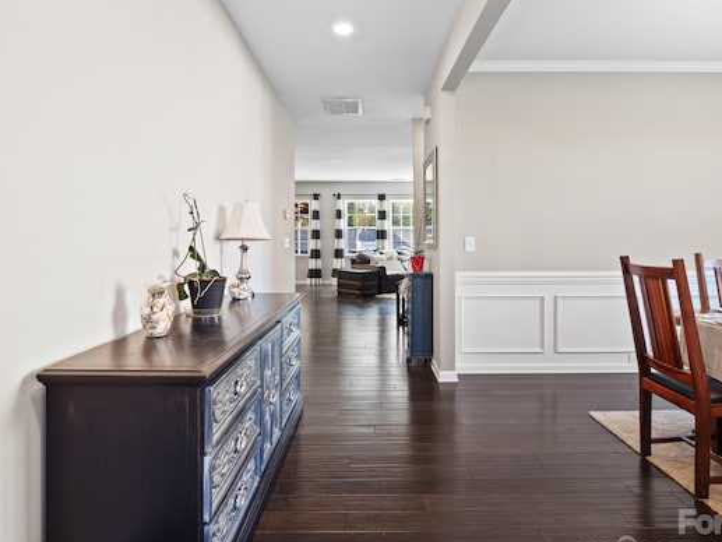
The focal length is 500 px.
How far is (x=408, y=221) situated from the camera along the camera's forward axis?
1275 centimetres

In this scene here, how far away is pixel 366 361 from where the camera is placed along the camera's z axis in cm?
480

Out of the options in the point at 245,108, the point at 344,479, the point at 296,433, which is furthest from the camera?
the point at 245,108

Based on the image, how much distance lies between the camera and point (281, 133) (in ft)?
17.2

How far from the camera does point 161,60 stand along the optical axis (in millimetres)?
2167

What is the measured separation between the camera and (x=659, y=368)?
2439 mm

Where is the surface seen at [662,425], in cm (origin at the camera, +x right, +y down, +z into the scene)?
(189, 96, 307)

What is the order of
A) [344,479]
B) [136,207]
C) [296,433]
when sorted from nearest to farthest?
[136,207] → [344,479] → [296,433]

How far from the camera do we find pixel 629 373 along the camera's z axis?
424 cm

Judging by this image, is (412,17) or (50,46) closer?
(50,46)

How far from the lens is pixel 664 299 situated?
2.30 m

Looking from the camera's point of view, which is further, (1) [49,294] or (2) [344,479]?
(2) [344,479]

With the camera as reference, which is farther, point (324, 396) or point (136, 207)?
point (324, 396)

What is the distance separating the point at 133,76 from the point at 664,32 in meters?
3.73

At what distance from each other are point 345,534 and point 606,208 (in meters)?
3.56

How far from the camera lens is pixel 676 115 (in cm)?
422

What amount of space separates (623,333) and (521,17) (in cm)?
276

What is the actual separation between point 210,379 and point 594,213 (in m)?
3.85

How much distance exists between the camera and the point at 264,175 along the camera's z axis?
439 centimetres

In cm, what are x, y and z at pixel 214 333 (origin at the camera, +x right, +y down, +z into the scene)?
(-57, 24, 194)

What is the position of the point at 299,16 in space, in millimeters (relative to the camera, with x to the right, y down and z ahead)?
(-406, -1691, 3245)

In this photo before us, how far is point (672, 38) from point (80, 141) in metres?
4.15

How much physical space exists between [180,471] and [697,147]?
15.6 ft
